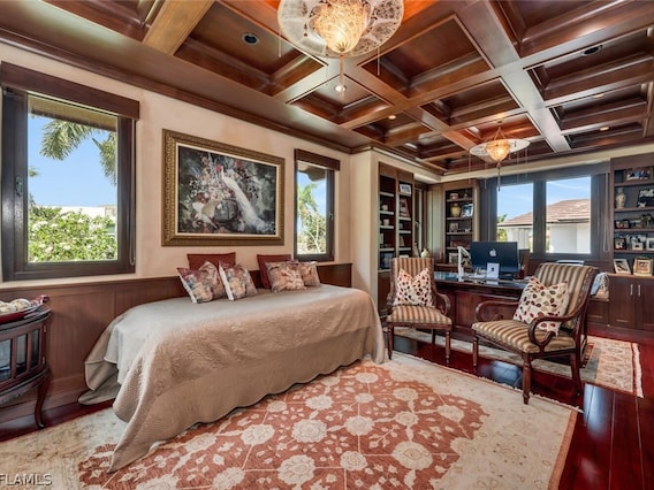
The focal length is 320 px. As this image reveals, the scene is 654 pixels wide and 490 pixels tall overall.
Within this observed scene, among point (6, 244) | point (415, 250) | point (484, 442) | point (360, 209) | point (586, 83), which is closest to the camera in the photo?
point (484, 442)

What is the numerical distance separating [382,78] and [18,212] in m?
3.24

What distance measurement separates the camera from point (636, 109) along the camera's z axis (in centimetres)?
359

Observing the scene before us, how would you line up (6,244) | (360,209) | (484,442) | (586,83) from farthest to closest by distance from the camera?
(360,209)
(586,83)
(6,244)
(484,442)

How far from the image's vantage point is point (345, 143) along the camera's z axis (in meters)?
4.94

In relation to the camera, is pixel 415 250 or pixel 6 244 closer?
pixel 6 244

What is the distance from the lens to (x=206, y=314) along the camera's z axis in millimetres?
2449

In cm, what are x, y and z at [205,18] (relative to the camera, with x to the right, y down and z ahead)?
(-91, -171, 244)

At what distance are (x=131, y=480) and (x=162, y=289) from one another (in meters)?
1.74

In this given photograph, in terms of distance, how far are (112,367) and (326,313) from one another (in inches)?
74.1

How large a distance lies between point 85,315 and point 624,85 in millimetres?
5295

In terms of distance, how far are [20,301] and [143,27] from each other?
2.14 m

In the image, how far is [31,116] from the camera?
257 centimetres

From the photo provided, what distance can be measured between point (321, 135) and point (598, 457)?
170 inches

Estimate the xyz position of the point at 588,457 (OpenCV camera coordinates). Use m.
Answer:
(1.59, 1.29, 1.86)

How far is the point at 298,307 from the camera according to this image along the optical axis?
2.84 meters

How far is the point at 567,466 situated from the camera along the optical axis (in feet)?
5.86

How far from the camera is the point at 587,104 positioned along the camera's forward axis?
3744 millimetres

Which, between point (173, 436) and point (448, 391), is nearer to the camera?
point (173, 436)

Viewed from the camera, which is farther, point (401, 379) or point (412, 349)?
point (412, 349)

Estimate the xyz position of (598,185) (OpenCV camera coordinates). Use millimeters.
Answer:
(4427, -964, 5009)

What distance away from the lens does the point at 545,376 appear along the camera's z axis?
299 centimetres

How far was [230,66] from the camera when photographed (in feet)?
9.88
